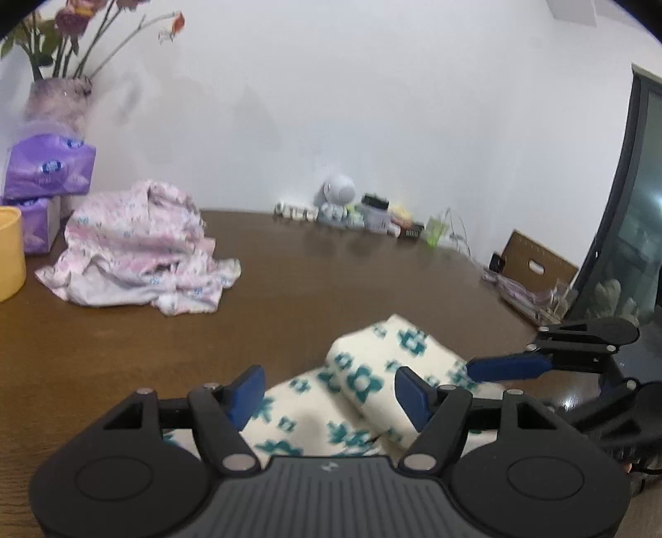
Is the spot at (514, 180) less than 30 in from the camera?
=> No
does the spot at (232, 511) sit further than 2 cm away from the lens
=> Yes
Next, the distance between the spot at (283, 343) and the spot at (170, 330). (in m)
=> Around 0.109 m.
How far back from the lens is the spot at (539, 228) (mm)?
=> Around 1343 mm.
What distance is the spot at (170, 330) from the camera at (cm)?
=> Its depth is about 25.4 cm.
